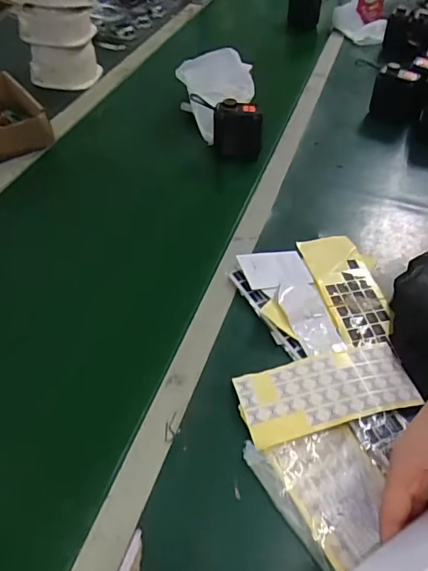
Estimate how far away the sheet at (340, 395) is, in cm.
56.6
